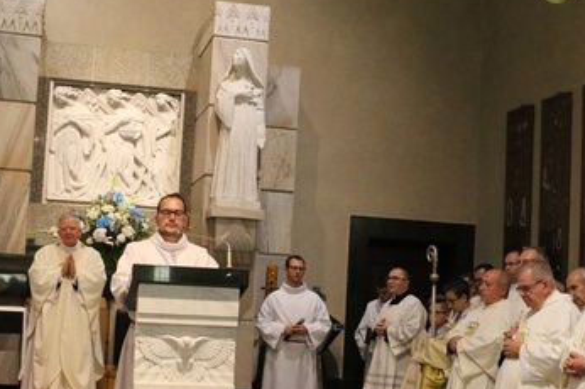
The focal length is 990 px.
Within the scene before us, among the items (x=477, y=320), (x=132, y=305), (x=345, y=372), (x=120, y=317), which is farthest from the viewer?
(x=345, y=372)

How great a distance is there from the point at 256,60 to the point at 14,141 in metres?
2.50

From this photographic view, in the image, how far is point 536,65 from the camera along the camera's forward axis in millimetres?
10302

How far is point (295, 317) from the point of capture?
9.51 meters

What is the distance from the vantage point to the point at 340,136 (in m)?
11.2

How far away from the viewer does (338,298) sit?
1093 centimetres

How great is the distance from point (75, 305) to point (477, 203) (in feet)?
17.4

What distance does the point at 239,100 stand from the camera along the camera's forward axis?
9149 mm

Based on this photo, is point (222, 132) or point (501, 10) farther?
point (501, 10)

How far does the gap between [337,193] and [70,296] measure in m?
3.92

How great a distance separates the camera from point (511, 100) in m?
10.8

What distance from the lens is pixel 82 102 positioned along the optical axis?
1034 centimetres

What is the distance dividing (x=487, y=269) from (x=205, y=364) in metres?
3.05

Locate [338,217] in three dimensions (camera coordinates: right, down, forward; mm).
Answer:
(522, 258, 11089)

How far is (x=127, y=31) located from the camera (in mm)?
10716

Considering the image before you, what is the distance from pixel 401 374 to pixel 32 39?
4.85 metres

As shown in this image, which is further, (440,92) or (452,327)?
(440,92)

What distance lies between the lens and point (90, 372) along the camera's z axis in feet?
26.2

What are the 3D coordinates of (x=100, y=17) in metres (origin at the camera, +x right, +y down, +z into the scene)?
(-2.05, -1.89, 10.67)

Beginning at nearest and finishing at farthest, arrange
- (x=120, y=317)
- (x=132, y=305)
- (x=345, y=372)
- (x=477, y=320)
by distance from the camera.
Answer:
1. (x=132, y=305)
2. (x=477, y=320)
3. (x=120, y=317)
4. (x=345, y=372)

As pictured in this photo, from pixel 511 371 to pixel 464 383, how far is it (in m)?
1.00

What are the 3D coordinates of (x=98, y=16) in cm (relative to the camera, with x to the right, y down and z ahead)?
(-207, -190, 1068)

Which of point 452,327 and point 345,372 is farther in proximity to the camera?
point 345,372
